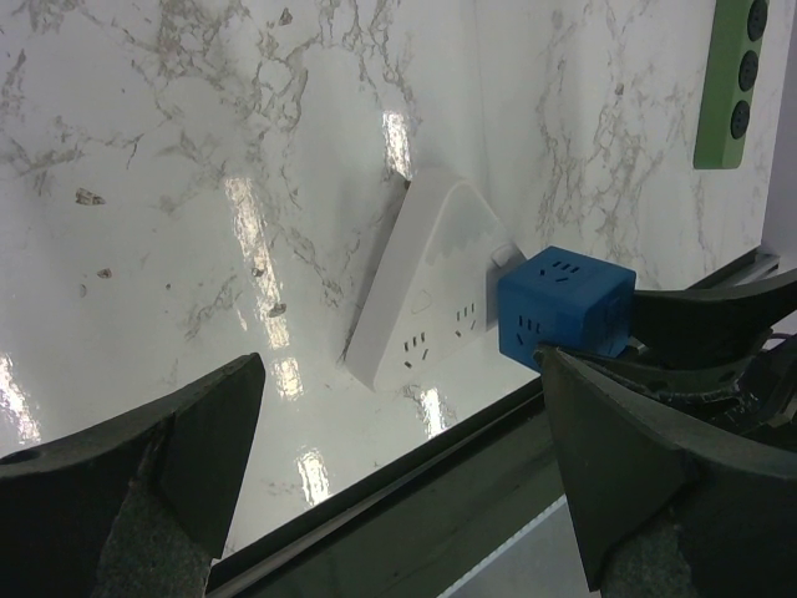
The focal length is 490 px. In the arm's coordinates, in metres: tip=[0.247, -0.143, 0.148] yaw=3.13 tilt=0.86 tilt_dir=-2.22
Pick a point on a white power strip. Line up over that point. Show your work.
White power strip: at (450, 249)
Spot straight below the gripper: (254, 288)
Error right in the picture ~ 0.102 m
Error up in the picture ~ 0.017 m
Picture right, in the arm's axes = (cos(yaw), sin(yaw)) = (cos(3.13), sin(3.13)) = (-1.000, 0.012)
Picture up, in the arm's axes = (-sin(yaw), cos(yaw)) = (-0.012, -1.000)
Move = error right * picture right + error up * picture up = 0.102 * (-1.000, 0.012) + 0.017 * (-0.012, -1.000) = (-0.102, -0.016) m
Goal = tip + move = (0.247, -0.143) + (-0.102, -0.016) = (0.145, -0.159) m
Length of the move = sqrt((-0.102)**2 + (-0.016)**2) = 0.103 m
Already lined up (within 0.02 m)? 0.103 >= 0.02, so no
